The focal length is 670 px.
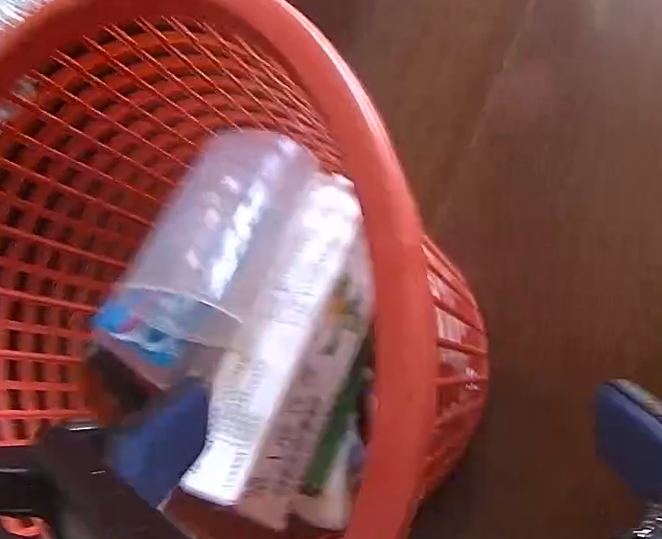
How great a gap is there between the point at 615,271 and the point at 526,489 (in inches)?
4.44

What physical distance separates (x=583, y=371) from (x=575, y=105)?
13.3 cm

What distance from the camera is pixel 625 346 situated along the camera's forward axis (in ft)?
0.954

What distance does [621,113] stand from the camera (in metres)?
0.306

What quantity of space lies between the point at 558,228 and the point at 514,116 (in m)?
0.064

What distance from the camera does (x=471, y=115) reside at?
34.2cm

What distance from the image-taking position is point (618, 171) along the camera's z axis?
0.993ft

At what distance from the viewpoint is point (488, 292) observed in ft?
1.057

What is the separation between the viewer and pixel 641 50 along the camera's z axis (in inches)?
12.06

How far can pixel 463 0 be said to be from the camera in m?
0.357

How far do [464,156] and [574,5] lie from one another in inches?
4.13

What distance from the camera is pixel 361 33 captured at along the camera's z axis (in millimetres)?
383

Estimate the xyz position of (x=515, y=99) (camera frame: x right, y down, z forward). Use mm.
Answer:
(95, -89, 333)

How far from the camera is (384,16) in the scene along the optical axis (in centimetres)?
37.9

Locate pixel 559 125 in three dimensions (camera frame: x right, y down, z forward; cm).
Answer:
(11.4, -7.3, 32.0)

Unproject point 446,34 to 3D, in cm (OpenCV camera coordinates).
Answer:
(6.4, -13.2, 35.8)

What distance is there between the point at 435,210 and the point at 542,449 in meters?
0.131
